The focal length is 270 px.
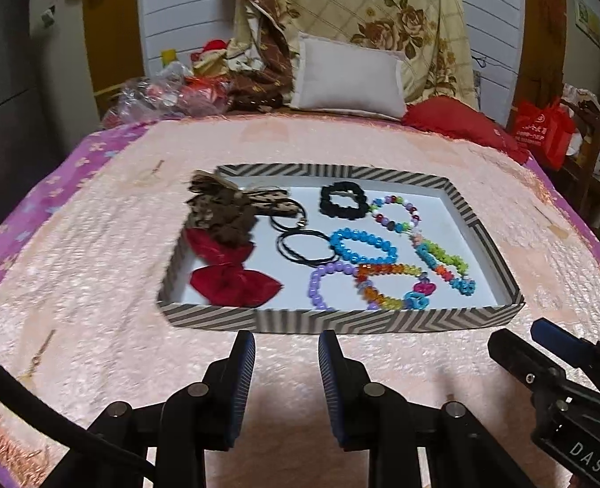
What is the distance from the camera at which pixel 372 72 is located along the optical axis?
839 mm

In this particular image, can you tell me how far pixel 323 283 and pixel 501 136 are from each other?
73.8 centimetres

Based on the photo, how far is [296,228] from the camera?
30.1 cm

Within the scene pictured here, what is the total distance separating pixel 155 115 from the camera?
73.4 cm

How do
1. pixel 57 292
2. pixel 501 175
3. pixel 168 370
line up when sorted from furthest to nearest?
pixel 501 175 → pixel 57 292 → pixel 168 370

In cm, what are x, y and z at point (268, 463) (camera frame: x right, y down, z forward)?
(-1.9, 14.2, 13.4)

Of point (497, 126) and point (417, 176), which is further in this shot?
point (497, 126)

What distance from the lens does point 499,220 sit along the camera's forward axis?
1.167 feet

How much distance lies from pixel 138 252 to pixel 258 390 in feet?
0.697

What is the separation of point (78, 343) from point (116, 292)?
69mm

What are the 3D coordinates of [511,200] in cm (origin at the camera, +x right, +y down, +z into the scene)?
(41.8, -9.5, 41.5)

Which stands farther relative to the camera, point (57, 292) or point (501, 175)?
point (501, 175)

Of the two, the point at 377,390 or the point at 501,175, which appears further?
the point at 501,175

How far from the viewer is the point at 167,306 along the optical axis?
186 mm

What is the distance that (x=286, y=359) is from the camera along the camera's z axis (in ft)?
0.638

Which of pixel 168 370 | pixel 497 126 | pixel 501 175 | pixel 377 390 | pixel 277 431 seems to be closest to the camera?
pixel 377 390

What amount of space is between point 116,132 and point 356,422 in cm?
87.1

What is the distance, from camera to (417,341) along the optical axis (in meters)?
0.206

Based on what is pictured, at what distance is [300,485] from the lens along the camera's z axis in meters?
0.123

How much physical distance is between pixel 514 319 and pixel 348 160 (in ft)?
1.185

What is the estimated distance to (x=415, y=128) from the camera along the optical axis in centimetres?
69.0

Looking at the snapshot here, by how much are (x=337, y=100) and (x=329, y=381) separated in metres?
0.932

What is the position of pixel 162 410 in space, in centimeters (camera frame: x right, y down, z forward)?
(-4.0, 4.8, 6.1)
